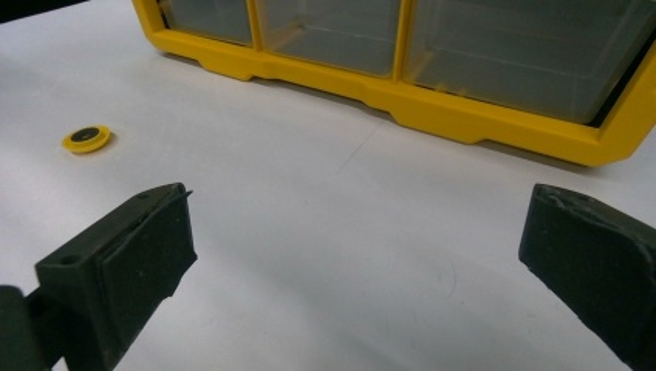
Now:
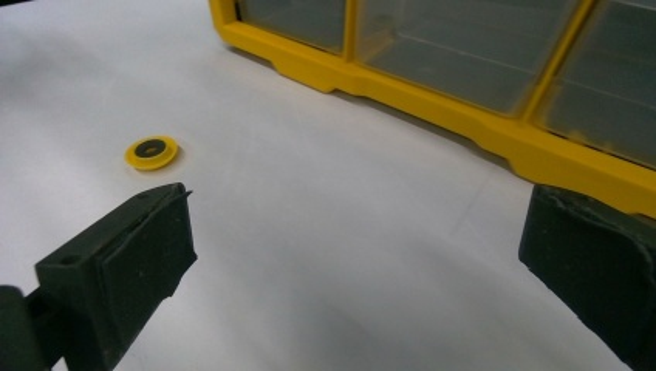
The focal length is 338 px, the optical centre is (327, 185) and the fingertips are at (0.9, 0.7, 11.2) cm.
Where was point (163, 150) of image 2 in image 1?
[96, 135]
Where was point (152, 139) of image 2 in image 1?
[87, 128]
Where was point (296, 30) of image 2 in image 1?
[214, 30]
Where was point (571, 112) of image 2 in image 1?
[439, 70]
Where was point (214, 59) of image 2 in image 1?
[147, 64]
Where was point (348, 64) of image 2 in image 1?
[260, 53]
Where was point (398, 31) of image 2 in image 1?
[305, 24]
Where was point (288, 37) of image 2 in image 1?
[209, 38]
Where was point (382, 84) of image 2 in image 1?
[287, 65]
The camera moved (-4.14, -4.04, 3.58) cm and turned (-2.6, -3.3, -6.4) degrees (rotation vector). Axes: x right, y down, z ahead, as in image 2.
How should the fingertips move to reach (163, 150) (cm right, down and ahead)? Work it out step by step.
In image 1: (96, 135)
Lens distortion: small
Without the rotation = (96, 135) rotated by (2.6, 3.3, 6.4) degrees = (129, 98)
Disparity in y = 98 − 150 = -52 px
Pixels from centre = 98 − 185 = -87 px
Depth = (focal length × move down − pixels from centre × move ahead) / disparity = (338 × (-4.04) − (-87) × 3.58) / (-52) = (-1365.52 − (-311.46)) / (-52) = -1054.06 / (-52) = 20.3 cm
Right of the camera = (x − centre x) × depth / focal length = (163 − 327) × 20.3 / 338 = -9.8 cm
Down from the camera = (y − centre y) × depth / focal length = (150 − 185) × 20.3 / 338 = -2.1 cm
Offset = (right, down, depth) − fingertips = (-9.8, -2.1, 20.3) − (0.9, 0.7, 11.2) = (-10.7, -2.8, 9.1) cm
Between the fingers? no
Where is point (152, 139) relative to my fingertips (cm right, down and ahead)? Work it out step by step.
In image 1: (87, 128)
Lens distortion: small
Without the rotation = (87, 128) rotated by (2.6, 3.3, 6.4) degrees = (121, 90)
Disparity in y = 90 − 139 = -49 px
Pixels from centre = 90 − 185 = -95 px
Depth = (focal length × move down − pixels from centre × move ahead) / disparity = (338 × (-4.04) − (-95) × 3.58) / (-49) = (-1365.52 − (-340.1)) / (-49) = -1025.42 / (-49) = 20.9 cm
Right of the camera = (x − centre x) × depth / focal length = (152 − 327) × 20.9 / 338 = -10.8 cm
Down from the camera = (y − centre y) × depth / focal length = (139 − 185) × 20.9 / 338 = -2.8 cm
Offset = (right, down, depth) − fingertips = (-10.8, -2.8, 20.9) − (0.9, 0.7, 11.2) = (-11.7, -3.5, 9.7) cm
Between the fingers? no
